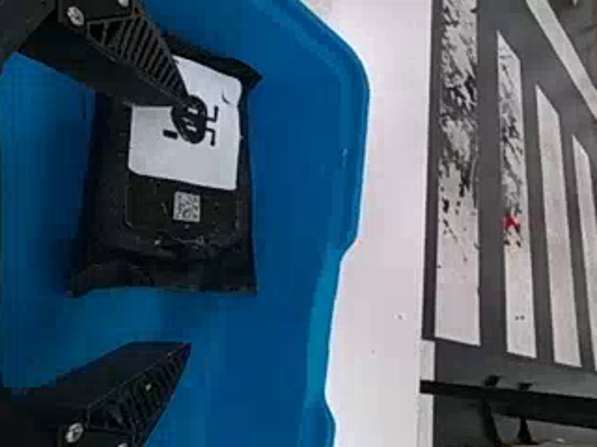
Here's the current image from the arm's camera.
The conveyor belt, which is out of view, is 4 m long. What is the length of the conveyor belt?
The conveyor belt is 4 m long.

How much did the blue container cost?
The photo can't show what the container cost.

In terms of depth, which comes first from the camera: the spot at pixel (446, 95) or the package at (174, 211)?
the package at (174, 211)

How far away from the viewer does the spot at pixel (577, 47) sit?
approx. 14.5 feet

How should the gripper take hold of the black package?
Gently, by its opposite sides.

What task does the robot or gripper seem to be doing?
It seems to be picking up or placing a black package in a blue bin.

